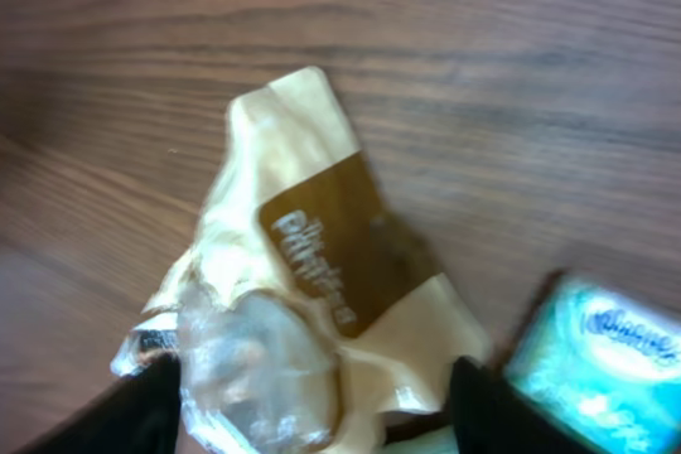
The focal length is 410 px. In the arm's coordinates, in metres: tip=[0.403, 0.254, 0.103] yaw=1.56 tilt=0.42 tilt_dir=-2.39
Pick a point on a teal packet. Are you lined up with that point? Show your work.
Teal packet: pixel (616, 370)
Going straight down, the gripper lands at: (386, 281)
Gap right in the image ~ 0.086 m
Gap up in the image ~ -0.024 m
Image right, in the arm's axes = (cos(yaw), sin(yaw)) = (cos(1.56), sin(1.56)) = (0.011, 1.000)
Image up, in the arm's axes = (-sin(yaw), cos(yaw)) = (-1.000, 0.011)
Move = gap right * image right + gap up * image up = 0.086 * (0.011, 1.000) + (-0.024) * (-1.000, 0.011) = (0.025, 0.086) m
Goal = tip + move = (0.403, 0.254) + (0.025, 0.086) = (0.428, 0.340) m
Distance to move = sqrt(0.025**2 + 0.086**2) = 0.090 m
Lined up (within 0.02 m)? 0.090 >= 0.02, so no
